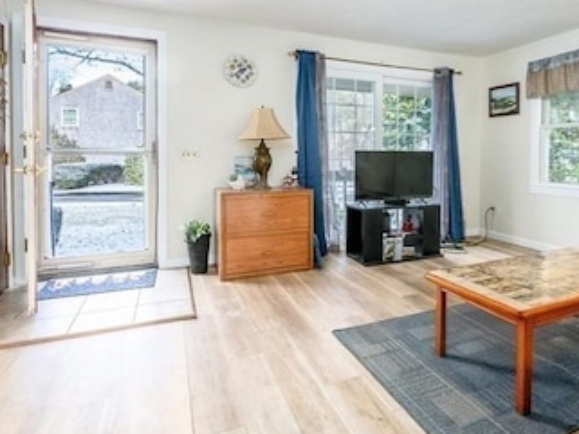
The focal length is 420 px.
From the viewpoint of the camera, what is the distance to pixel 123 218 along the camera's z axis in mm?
4305

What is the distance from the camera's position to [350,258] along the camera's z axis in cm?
424

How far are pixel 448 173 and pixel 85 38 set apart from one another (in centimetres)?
383

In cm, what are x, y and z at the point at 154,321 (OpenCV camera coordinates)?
(-78, 62, 294)

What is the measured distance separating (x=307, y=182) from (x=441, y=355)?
2.42 m

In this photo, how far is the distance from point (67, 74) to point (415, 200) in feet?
11.3

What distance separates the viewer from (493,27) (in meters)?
3.57

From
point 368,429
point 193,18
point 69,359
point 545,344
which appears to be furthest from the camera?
point 193,18

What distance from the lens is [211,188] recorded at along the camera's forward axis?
13.8 feet

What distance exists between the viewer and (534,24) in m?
3.39

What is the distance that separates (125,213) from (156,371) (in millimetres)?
2273

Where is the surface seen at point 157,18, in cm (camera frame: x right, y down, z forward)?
(-111, -179, 387)

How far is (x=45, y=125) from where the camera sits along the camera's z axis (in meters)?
4.00

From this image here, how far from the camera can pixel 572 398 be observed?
168 cm

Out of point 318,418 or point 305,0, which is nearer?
point 318,418

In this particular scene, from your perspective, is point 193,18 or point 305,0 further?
point 193,18

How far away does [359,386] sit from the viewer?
1.99m

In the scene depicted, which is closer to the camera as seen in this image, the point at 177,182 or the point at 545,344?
the point at 545,344

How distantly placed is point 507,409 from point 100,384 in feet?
6.02

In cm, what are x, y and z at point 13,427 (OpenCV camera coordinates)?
(-101, 79, 199)

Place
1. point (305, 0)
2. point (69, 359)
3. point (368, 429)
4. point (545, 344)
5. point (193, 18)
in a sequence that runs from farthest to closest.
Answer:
point (193, 18) → point (305, 0) → point (69, 359) → point (545, 344) → point (368, 429)

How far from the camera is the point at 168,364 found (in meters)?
2.39

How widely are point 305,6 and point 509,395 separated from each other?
3.16 metres
